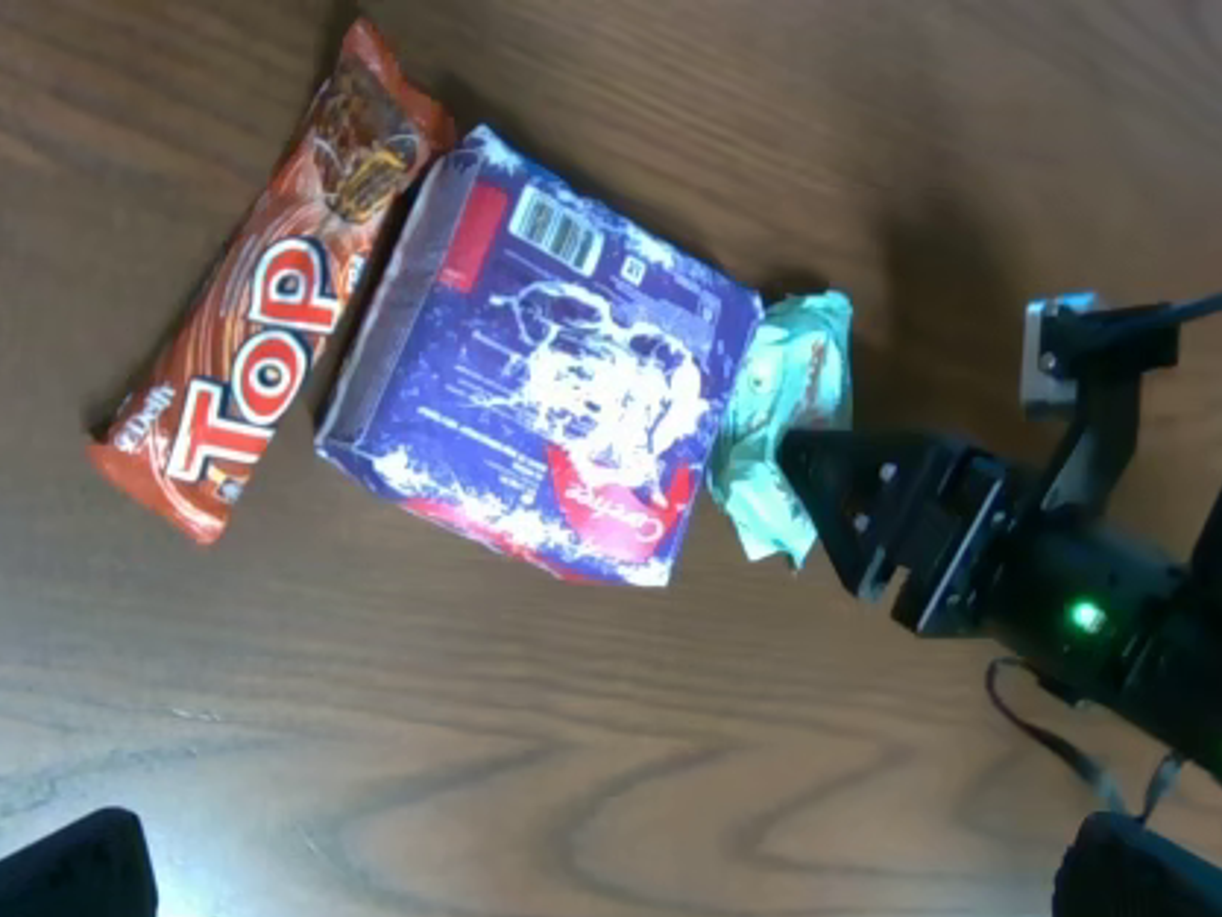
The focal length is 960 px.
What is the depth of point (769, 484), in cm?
38.1
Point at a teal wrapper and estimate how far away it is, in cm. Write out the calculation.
Pixel: (792, 376)
Edges: (747, 551), (820, 295)
Apparent size = √((820 − 747)² + (551 − 295)²) = 266 px
True size ≈ 11.0 cm
Depth = focal length × true size ÷ apparent size = 960 × 11.0 ÷ 266 = 39.7 cm
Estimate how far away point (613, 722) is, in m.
0.403
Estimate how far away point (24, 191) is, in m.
0.298
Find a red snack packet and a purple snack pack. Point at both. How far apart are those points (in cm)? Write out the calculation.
Red snack packet: at (194, 426), depth ≈ 30.2 cm
Purple snack pack: at (540, 370), depth ≈ 31.7 cm
Gap in the image plane ≈ 11.1 cm
Depth gap = 31.7 − 30.2 = 1.5 cm
Distance = √(gap in the image plane² + depth gap²) = √(11.1² + 1.5²) = 11.2 cm
